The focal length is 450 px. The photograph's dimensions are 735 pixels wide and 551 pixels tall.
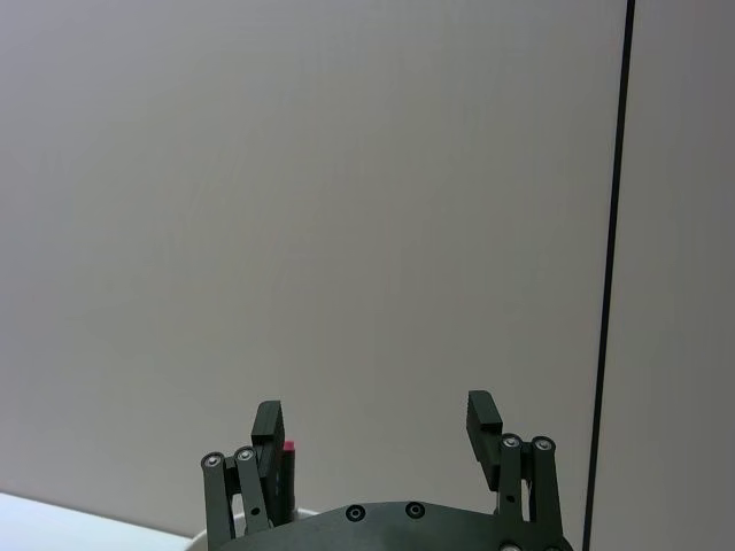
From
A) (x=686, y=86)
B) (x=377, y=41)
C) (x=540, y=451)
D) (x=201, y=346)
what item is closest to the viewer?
(x=540, y=451)

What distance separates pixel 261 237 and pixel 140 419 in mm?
199

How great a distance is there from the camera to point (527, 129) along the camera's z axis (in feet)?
0.903

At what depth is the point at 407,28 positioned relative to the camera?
28.7cm

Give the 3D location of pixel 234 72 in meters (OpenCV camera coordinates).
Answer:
(-0.094, -0.147, 0.325)

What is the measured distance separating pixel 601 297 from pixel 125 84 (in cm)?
37.7

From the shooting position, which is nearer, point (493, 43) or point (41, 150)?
point (493, 43)

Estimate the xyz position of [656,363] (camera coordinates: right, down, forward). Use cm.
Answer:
(17.4, 5.2, 26.7)

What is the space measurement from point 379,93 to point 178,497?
36.5 cm

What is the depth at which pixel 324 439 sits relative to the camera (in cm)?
33.8

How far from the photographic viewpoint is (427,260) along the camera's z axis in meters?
0.302

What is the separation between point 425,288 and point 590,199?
0.376 feet

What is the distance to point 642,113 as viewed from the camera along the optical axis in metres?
0.256

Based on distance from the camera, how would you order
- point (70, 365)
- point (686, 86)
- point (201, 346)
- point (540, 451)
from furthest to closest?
1. point (70, 365)
2. point (201, 346)
3. point (686, 86)
4. point (540, 451)

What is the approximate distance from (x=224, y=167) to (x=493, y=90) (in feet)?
0.646

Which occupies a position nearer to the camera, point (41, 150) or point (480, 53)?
point (480, 53)

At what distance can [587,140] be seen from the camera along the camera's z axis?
0.874ft

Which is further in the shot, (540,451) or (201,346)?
(201,346)

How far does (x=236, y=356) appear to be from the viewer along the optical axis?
13.90 inches

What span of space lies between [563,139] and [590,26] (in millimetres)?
64

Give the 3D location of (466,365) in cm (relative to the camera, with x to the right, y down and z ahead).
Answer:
(6.8, 6.0, 30.1)

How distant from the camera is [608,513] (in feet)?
0.929

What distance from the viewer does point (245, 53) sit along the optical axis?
320 mm
